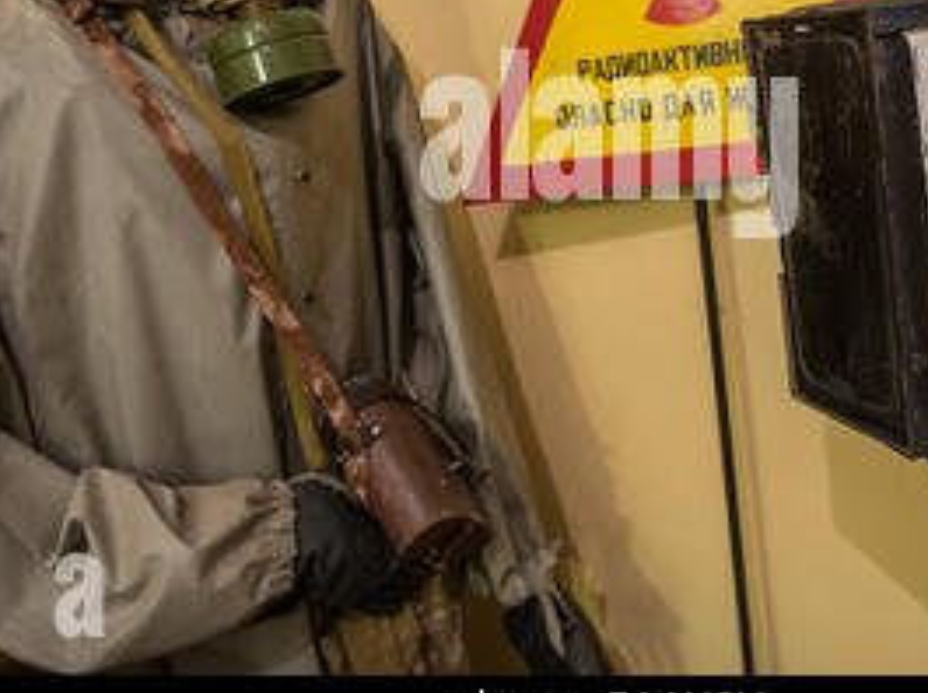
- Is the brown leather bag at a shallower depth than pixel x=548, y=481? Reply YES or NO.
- YES
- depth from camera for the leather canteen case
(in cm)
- 116 cm
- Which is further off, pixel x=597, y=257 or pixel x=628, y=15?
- pixel x=597, y=257
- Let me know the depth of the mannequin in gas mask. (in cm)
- 119 cm
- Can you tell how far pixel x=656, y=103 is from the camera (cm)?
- 134 cm
